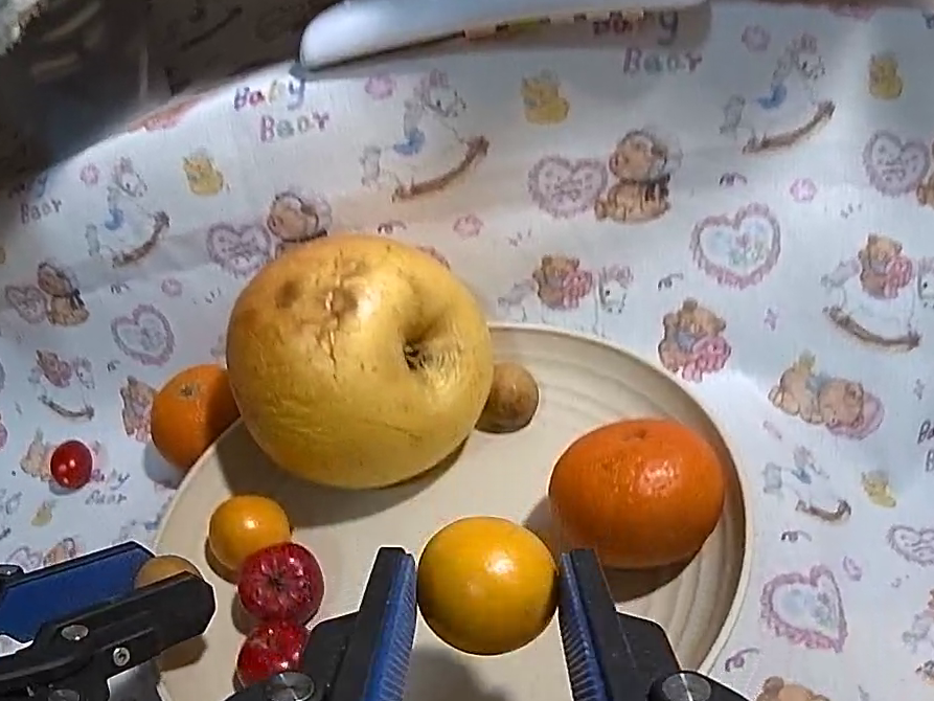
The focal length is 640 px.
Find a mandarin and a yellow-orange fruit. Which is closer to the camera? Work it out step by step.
Mandarin: at (637, 492), depth: about 16.4 cm
Yellow-orange fruit: at (487, 584), depth: about 11.8 cm
Depths: 11.8 < 16.4
Closer to the camera: yellow-orange fruit
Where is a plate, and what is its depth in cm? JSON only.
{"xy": [737, 532], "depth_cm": 16.5}
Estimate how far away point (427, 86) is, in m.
0.20
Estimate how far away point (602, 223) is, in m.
0.23
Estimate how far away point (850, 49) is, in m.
0.18
